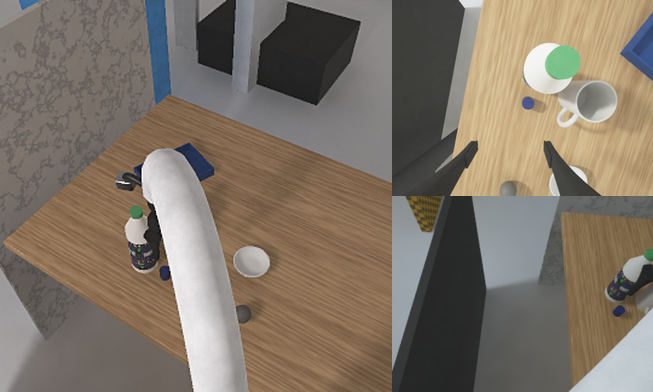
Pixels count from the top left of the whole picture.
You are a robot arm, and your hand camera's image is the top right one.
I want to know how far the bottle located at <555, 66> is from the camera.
about 0.127 metres
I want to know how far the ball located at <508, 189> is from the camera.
about 0.330 metres
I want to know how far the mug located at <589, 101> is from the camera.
about 0.323 metres
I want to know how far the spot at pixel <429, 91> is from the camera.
about 0.803 metres
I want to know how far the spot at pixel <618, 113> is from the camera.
about 0.352 metres
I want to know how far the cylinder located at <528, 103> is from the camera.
about 0.317 metres
